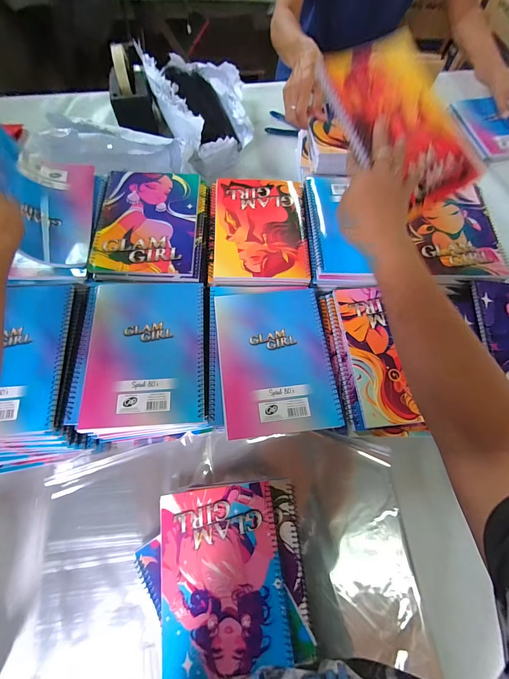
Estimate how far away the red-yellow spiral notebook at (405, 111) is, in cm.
34.8
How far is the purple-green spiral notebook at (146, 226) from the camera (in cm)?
45.2
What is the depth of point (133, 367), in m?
0.379
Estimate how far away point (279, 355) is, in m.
0.384
